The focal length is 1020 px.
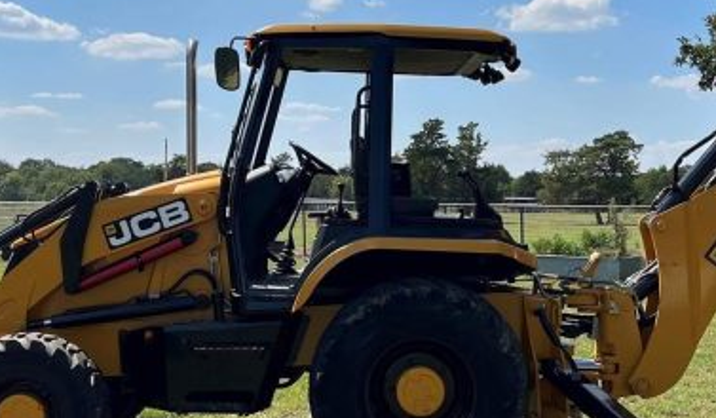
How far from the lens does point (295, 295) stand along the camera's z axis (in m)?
6.05

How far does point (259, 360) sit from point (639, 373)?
7.42 feet

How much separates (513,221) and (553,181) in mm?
31258

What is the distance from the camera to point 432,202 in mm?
5951

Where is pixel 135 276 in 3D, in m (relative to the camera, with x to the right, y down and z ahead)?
(-1.35, 0.41, 6.29)

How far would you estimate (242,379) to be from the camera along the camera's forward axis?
597 cm

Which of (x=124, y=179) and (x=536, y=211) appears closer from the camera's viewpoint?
(x=124, y=179)

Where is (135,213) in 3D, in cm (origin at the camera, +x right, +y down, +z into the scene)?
(-134, 3, 621)

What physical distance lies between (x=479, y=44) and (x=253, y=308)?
2030mm

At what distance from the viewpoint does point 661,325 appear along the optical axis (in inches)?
239

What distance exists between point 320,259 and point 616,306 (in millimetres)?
1845

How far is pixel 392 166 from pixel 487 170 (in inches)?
47.4

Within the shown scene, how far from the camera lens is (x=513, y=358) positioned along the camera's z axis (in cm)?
561

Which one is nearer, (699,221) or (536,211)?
(699,221)

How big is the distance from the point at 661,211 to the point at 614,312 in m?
0.68

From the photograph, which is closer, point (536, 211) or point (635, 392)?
point (635, 392)

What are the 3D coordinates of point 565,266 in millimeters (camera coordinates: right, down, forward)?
(2797, 779, 13803)

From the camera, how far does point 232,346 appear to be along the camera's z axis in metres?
5.96

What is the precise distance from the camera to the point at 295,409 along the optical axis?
7.84 metres

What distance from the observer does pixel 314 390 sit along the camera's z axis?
563 centimetres

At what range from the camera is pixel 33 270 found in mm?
6246
